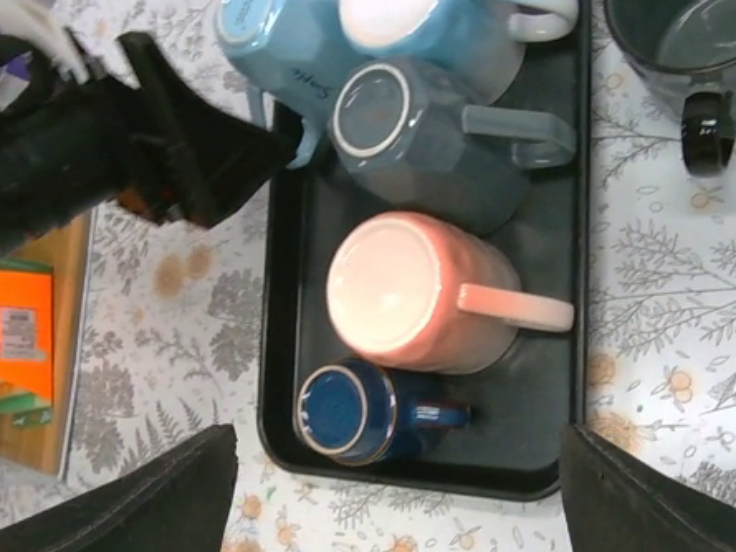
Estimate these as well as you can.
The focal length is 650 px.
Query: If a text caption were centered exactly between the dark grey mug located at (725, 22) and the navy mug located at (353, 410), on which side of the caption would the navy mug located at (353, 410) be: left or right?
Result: left
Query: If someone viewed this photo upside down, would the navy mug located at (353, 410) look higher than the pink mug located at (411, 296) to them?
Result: yes
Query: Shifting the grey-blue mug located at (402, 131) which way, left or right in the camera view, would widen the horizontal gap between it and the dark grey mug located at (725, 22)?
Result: left
